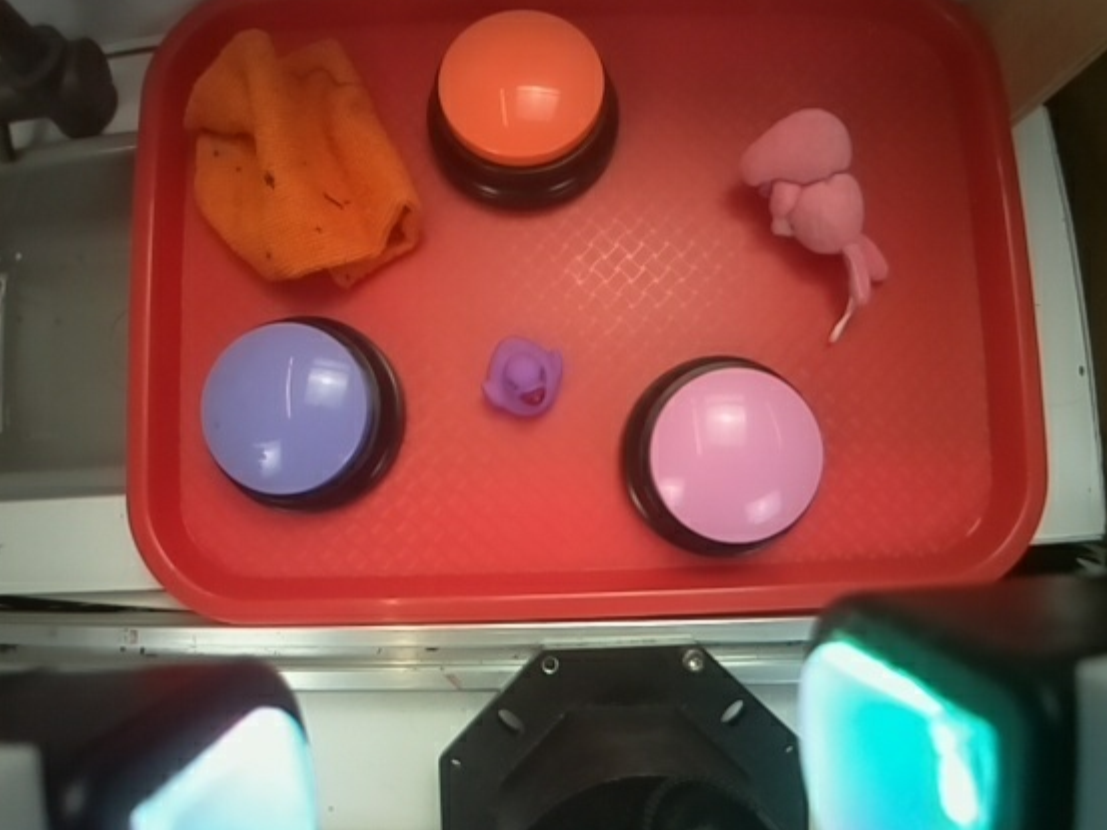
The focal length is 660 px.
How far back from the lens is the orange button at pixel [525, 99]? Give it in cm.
Approximately 27.4cm
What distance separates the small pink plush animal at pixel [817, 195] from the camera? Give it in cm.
Approximately 27.7cm
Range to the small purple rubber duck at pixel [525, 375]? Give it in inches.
Approximately 10.9in
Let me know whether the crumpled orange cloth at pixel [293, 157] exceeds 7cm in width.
Yes
